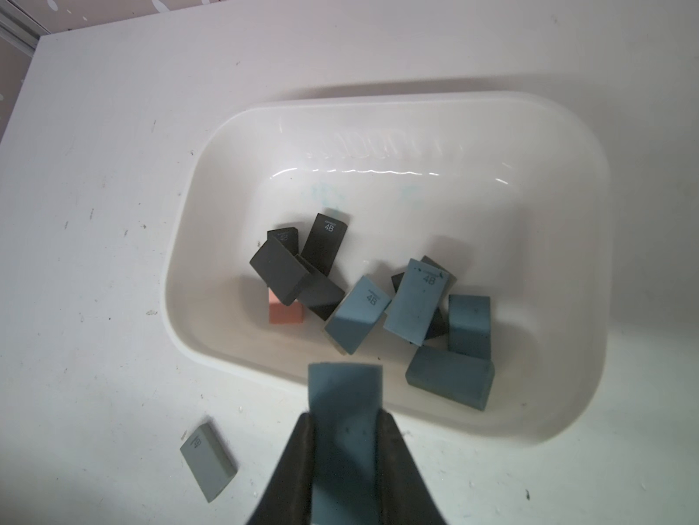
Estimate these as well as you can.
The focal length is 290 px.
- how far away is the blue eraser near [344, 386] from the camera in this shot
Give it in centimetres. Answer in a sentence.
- Relative to the camera, the blue eraser near [344, 386] sits at a depth of 9 centimetres.
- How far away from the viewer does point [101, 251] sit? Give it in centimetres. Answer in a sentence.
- From where the picture was taken, point [101, 251] is about 31 centimetres away.
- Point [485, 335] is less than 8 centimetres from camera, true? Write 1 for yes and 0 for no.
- 0
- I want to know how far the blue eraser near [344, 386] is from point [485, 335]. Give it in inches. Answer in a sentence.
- The direct distance between the blue eraser near [344, 386] and point [485, 335] works out to 5 inches.
